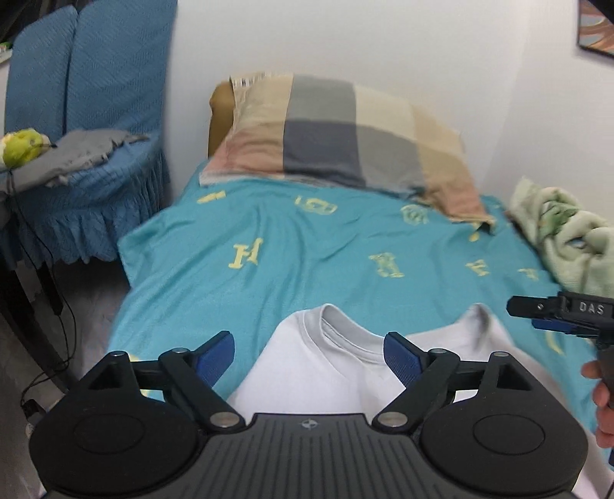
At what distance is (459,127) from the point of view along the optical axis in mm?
895

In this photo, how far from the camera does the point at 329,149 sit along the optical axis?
1.818ft

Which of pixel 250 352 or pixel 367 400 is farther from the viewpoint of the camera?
pixel 250 352

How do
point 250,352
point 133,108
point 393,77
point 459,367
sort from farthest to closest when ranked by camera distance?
point 393,77, point 133,108, point 250,352, point 459,367

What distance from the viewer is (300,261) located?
0.31 metres

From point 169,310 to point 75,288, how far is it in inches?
30.19

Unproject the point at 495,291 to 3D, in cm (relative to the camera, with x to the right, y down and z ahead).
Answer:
(26.2, 3.4, 34.3)

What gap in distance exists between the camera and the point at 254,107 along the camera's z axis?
587 millimetres

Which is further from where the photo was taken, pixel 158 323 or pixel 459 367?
pixel 158 323

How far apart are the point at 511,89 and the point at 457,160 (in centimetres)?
66.7

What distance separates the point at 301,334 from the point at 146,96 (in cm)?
87.3

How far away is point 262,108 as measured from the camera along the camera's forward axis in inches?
22.69

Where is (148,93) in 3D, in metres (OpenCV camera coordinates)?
(-0.493, -0.531, 0.647)

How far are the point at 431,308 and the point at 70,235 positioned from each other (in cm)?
70.3

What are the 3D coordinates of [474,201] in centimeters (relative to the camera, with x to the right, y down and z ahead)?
(41.3, -16.6, 62.1)

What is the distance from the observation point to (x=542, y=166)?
30.02 inches

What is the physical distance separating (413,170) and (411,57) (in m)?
0.52

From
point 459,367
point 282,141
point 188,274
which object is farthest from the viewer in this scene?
point 282,141

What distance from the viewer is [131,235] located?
33.3cm

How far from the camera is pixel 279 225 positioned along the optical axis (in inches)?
14.16

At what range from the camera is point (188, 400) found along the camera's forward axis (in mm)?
66

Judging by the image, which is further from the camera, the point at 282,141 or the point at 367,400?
the point at 282,141

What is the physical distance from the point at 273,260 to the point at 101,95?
2.757 feet
